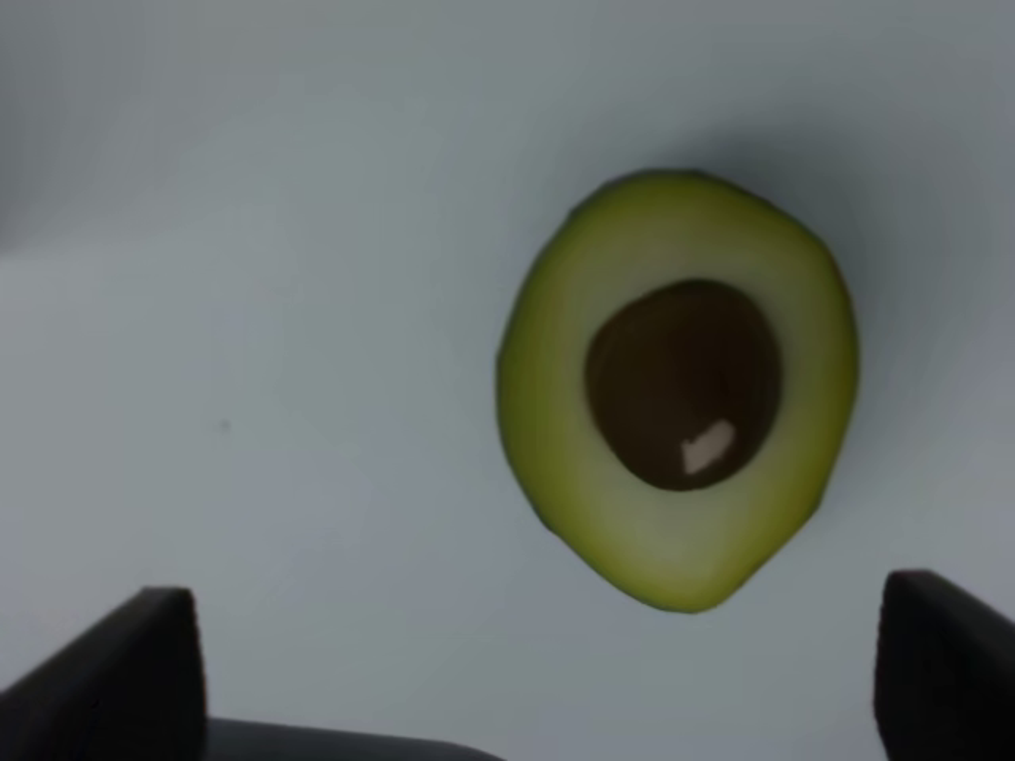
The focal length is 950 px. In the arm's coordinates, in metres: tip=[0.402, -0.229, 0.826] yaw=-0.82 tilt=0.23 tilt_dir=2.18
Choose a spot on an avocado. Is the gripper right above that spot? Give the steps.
Avocado: pixel (677, 365)
Where the gripper would land: (602, 436)
Offset right in the picture ≈ 0.013 m
Offset up in the picture ≈ 0.014 m
Picture right, in the arm's axes = (cos(yaw), sin(yaw)) = (cos(-0.82), sin(-0.82)) = (0.682, -0.731)
Picture up, in the arm's axes = (-sin(yaw), cos(yaw)) = (0.731, 0.682)
Move = offset right * picture right + offset up * picture up = 0.013 * (0.682, -0.731) + 0.014 * (0.731, 0.682) = (0.019, 0.000) m
Target = tip + move = (0.402, -0.229) + (0.019, 0.000) = (0.421, -0.229) m
Length of the move = sqrt(0.019^2 + 0.000^2) = 0.019 m
Lined up (within 0.02 m)? 0.019 < 0.02, so yes
